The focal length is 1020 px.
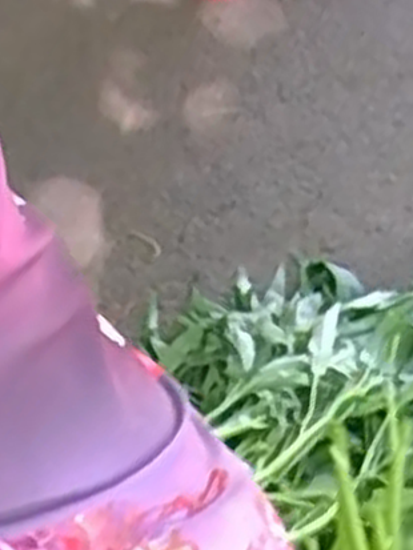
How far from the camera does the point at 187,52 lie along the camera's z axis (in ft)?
4.406

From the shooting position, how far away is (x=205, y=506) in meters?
0.304

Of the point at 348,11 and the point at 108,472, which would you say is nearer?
the point at 108,472

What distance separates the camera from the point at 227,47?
4.411ft

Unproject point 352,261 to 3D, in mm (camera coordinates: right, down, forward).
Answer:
(143, -14, 1011)

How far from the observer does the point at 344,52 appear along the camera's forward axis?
4.402 ft

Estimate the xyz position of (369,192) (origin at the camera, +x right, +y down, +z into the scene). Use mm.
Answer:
(176, -89, 1101)

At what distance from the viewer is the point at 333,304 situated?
0.932 metres

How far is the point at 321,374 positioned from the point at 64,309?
59.0 centimetres

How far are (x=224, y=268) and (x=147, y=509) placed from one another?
783 mm

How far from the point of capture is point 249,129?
47.98 inches

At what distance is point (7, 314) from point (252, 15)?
4.117 feet

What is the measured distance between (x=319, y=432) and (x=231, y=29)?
0.776 meters

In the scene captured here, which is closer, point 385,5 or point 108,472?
point 108,472

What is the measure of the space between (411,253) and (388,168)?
141mm

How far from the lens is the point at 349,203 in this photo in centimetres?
109.5

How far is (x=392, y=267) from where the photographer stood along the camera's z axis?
3.380ft

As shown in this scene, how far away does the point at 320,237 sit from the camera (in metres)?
1.057

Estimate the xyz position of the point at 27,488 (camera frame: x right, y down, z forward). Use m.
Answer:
(-0.046, 0.054, 0.268)
